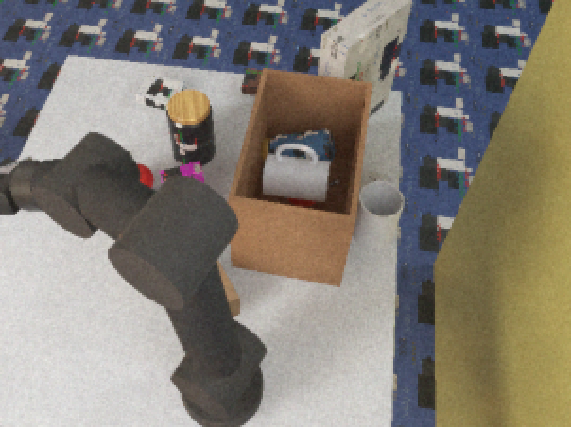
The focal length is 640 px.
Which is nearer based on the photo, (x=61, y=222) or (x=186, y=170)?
(x=61, y=222)

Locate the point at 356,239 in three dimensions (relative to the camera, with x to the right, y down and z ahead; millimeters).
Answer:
(131, 46, 1230)

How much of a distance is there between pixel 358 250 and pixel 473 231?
1.716 ft

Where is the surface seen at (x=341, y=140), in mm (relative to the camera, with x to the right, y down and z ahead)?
(110, -147, 1295)

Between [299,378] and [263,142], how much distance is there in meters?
0.43

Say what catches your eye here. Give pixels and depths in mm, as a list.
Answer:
- box (157, 91): 1391 mm
- jar (191, 127): 1204 mm
- mug (379, 203): 1228 mm

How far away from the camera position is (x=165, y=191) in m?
0.70

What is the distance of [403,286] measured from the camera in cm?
202.9

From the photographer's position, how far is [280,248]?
1.11 m

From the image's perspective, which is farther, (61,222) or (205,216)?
(61,222)

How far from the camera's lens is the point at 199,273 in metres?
0.69

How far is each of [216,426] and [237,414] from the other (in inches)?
1.41

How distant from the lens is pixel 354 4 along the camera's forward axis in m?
2.75

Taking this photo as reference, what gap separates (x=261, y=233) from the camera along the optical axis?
1.08 m

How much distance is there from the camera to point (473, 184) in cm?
168.8

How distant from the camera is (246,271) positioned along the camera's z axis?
3.911 feet

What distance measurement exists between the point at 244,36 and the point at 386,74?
55.67 inches
